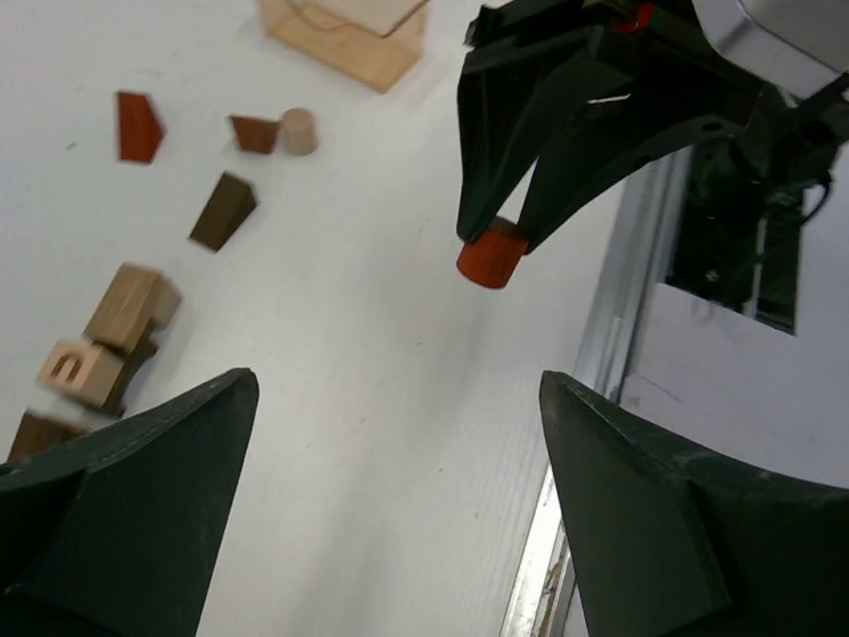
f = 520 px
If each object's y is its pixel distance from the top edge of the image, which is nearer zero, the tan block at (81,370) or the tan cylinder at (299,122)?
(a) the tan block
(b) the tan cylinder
b
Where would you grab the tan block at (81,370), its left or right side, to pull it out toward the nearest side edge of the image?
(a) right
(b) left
b
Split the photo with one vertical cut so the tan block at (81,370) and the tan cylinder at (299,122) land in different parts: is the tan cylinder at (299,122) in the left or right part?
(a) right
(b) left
a
